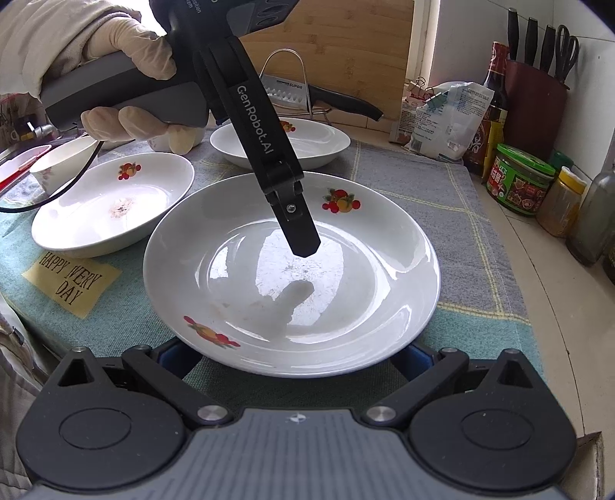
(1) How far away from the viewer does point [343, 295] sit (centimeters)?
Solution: 16.1
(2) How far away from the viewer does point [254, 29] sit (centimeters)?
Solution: 15.9
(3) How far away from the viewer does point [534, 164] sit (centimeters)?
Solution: 26.9
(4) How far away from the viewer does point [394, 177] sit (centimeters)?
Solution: 34.6
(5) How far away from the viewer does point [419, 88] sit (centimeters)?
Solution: 40.7
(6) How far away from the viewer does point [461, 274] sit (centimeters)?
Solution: 21.7
